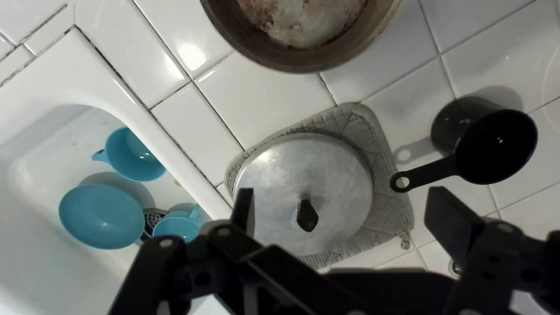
How far is the white sink at [78, 78] located from the quilted potholder at [390, 214]? Reply in plain English.
Measured point to point, the white sink and the quilted potholder are 36.6 centimeters apart.

What is the true 3D distance from the upright black long-handled cup at [494, 145] to the lid at [301, 171]? Reply in plain English.
Between the upright black long-handled cup and the lid, the distance is 19.2 centimeters.

i wonder if the black knob is wider than 5 centimeters
True or false?
False

